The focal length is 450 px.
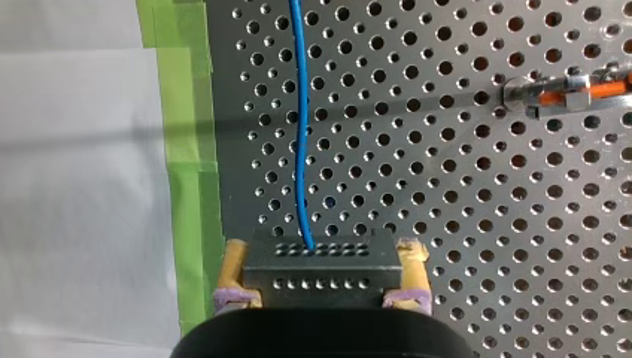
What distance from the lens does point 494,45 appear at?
0.271 metres

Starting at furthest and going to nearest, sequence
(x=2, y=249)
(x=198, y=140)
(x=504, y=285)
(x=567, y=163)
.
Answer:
(x=2, y=249), (x=198, y=140), (x=504, y=285), (x=567, y=163)

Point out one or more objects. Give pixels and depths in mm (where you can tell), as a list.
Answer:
- orange clip (571, 93): 114 mm
- blue cable (303, 112)
- black connector block (321, 258)

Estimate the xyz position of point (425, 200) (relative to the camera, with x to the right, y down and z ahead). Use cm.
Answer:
(7.0, 0.6, 29.2)

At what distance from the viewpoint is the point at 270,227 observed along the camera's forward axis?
0.322 metres

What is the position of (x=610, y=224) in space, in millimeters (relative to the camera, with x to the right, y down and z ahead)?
(175, 20, 270)

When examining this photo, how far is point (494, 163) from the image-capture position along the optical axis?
27.8cm

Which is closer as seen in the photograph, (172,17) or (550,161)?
(550,161)

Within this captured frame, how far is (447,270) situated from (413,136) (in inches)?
3.61

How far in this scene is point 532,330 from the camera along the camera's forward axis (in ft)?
0.964

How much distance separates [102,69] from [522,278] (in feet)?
1.068

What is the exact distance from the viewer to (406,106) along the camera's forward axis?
0.284 metres

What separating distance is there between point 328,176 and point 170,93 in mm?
127

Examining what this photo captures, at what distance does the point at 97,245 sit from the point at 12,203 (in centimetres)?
8.9

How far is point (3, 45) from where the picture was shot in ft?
1.146

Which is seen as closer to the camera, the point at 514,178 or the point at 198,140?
the point at 514,178

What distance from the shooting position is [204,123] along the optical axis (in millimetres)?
318

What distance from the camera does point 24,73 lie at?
1.145ft
